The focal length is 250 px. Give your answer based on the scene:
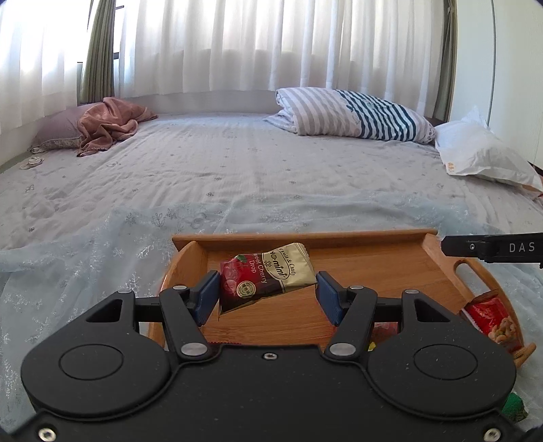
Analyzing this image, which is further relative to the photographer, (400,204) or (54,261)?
(400,204)

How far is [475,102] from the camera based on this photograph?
107.6cm

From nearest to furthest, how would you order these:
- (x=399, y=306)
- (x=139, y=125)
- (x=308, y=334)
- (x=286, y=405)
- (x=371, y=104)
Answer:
(x=286, y=405)
(x=399, y=306)
(x=308, y=334)
(x=139, y=125)
(x=371, y=104)

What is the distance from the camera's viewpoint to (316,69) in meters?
1.34

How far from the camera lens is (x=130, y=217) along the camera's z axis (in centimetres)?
30.7

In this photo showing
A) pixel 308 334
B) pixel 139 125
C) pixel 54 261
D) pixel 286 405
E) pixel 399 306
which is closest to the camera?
pixel 286 405

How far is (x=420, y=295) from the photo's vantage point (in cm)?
8.5

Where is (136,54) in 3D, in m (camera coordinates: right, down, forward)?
(-0.799, -0.952, 1.134)

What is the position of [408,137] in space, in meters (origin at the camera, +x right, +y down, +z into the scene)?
(0.726, -0.407, 1.153)

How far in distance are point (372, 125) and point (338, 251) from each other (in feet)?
3.27

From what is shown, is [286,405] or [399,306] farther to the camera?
[399,306]

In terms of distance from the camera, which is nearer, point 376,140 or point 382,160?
point 382,160

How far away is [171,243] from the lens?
0.961 ft

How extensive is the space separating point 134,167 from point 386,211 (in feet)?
1.86

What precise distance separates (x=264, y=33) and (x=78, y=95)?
1117 mm

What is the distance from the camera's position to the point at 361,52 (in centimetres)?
130.3

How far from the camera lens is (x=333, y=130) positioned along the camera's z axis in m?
1.03

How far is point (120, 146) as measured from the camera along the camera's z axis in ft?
2.28

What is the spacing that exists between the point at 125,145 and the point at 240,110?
0.87 metres

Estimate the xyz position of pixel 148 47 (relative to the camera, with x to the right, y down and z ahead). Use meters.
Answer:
(-0.725, -0.995, 1.143)

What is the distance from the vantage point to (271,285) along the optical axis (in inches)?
5.61

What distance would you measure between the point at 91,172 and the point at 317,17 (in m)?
1.46

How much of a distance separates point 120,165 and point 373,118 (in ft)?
3.59
